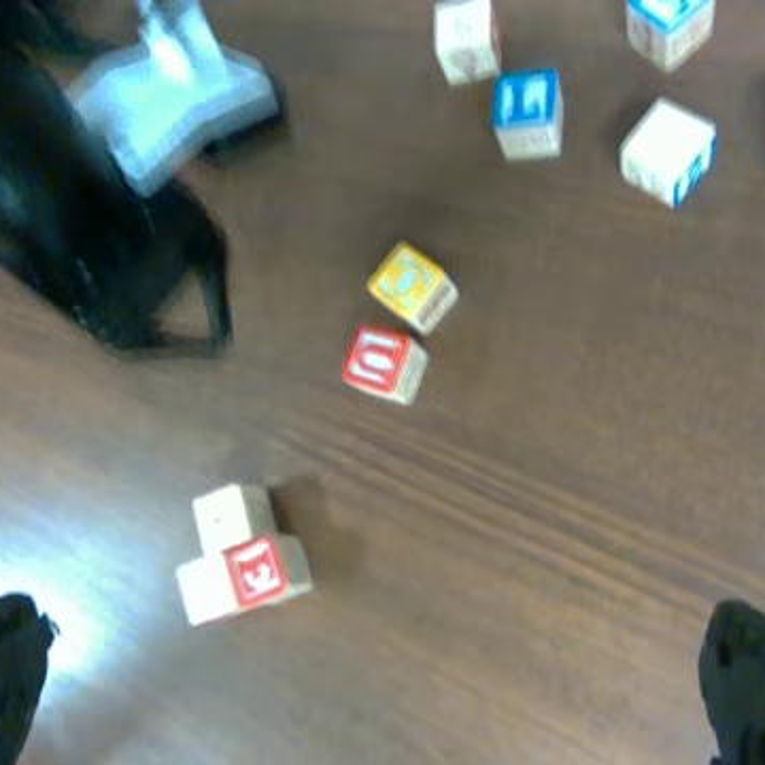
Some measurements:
Q1. For the fingers to point straight at the pale block at pixel (670, 141), how much horizontal and vertical travel is needed?
A) right: 13.9 cm, then up: 4.0 cm
B) left: 13.9 cm, then up: 4.0 cm
C) right: 13.9 cm, then down: 4.0 cm
D) left: 13.9 cm, then down: 4.0 cm
A1. A

Q2. How far should the end effector advance along its axis to be level with the pale block at pixel (670, 141)?
A) 26.7 cm
B) 14.2 cm
A2. A

